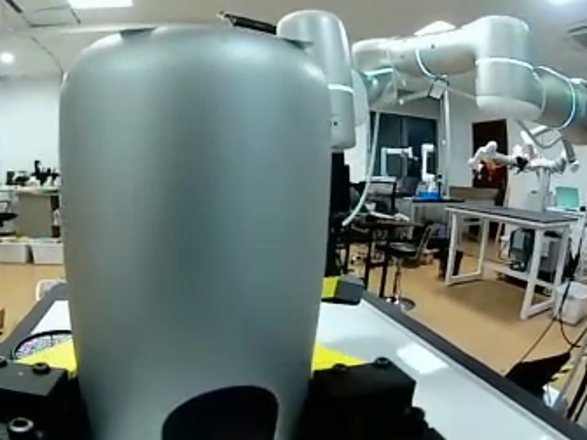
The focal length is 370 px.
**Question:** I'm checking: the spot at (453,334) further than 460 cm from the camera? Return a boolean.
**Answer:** false

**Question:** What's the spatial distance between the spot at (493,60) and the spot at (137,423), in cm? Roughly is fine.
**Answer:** 71

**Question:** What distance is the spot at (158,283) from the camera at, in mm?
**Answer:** 59

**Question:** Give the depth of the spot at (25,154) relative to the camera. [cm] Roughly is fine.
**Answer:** 432

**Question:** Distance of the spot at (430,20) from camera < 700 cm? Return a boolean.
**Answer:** true

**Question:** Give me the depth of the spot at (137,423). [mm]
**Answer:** 63

